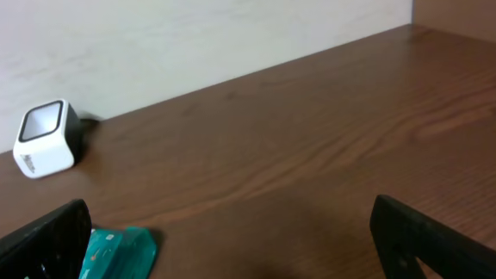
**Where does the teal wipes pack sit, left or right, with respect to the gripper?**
left

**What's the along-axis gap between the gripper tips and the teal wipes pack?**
4.2 inches

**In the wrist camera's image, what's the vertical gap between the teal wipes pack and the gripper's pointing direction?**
down: 5.7 inches

